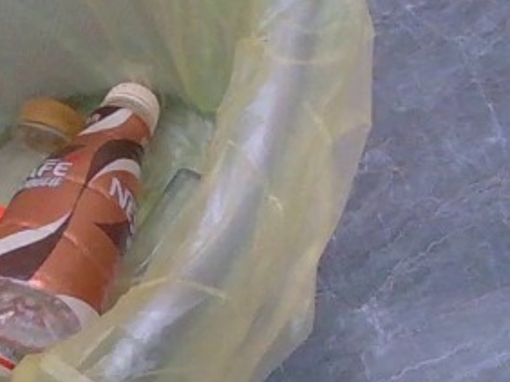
In a coordinate system for this image where y increases upward, would the cap near (131,95) get a higher y value than the bottle near (37,283)? Return JSON. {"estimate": "yes"}
Suppose a hand passes sideways just in front of the lens, blocking the cap near (131,95) earlier than the bottle near (37,283). From which side, right or left, did it enter? Return JSON. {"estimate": "right"}
